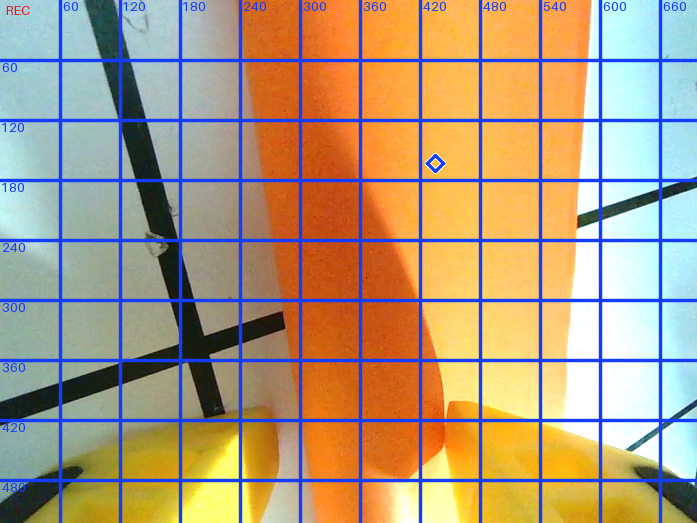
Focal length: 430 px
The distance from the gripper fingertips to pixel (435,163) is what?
Around 58 mm to pixel (435,163).
